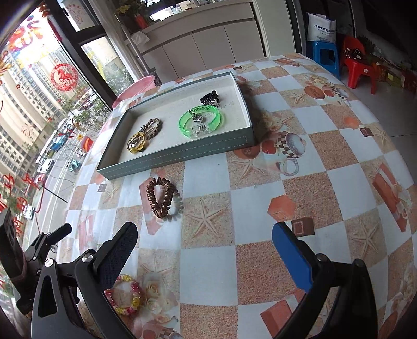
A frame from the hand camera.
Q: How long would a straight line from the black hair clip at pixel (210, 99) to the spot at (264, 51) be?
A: Approx. 137.8 cm
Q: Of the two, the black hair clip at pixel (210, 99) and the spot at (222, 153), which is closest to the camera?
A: The spot at (222, 153)
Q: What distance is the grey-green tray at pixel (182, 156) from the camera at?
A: Approx. 23.3 cm
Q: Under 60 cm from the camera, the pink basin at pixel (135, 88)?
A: No
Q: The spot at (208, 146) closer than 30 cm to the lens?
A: Yes
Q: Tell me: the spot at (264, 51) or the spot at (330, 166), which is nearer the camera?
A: The spot at (330, 166)
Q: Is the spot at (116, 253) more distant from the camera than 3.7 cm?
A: Yes
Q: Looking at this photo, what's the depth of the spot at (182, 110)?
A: Approx. 32.2 cm
